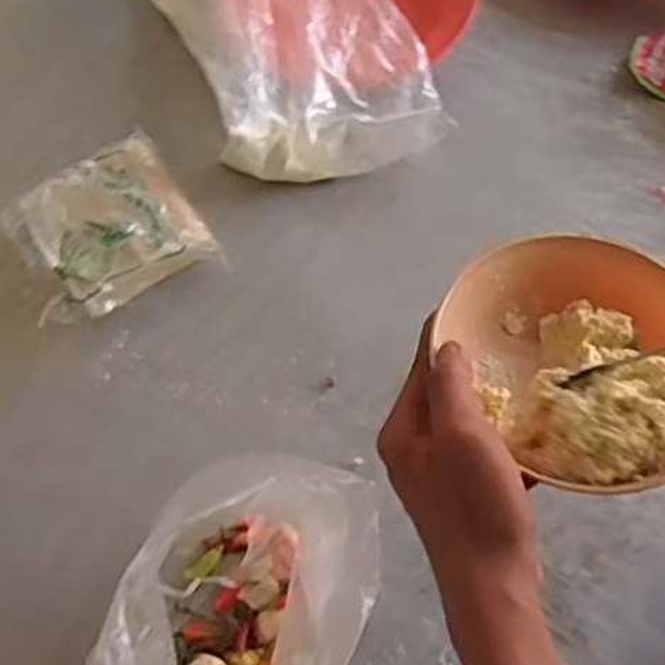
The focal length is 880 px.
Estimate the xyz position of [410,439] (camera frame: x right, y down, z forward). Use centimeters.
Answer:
(3.6, 5.0, 41.2)

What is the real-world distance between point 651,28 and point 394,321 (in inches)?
13.79

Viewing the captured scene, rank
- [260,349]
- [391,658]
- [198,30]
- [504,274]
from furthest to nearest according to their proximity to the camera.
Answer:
[198,30] > [260,349] > [391,658] > [504,274]

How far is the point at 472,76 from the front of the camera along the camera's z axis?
701mm

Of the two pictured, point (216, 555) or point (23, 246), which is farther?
point (23, 246)

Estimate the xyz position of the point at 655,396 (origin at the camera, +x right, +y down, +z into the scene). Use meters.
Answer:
(0.160, 0.032, 0.427)

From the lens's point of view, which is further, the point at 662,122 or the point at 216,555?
the point at 662,122

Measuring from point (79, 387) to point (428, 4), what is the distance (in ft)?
1.36

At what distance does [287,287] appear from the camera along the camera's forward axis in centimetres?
63.8

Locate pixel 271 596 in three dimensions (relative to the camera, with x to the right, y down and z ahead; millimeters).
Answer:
(-36, 160, 547)

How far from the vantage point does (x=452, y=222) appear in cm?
64.7

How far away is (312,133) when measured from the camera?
0.65 metres

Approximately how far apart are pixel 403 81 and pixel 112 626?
45.2 cm

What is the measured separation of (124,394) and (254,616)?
172 mm

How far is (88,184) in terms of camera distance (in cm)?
61.9

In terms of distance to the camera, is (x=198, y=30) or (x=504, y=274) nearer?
(x=504, y=274)

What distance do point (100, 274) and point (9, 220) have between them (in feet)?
0.27

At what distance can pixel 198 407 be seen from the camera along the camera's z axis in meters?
0.61

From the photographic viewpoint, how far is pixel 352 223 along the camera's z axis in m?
0.65

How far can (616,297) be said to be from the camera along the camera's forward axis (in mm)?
467

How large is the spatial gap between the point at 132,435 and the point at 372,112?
29.0cm

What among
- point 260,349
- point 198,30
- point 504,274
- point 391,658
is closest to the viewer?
point 504,274

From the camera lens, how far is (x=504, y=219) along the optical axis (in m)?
0.65
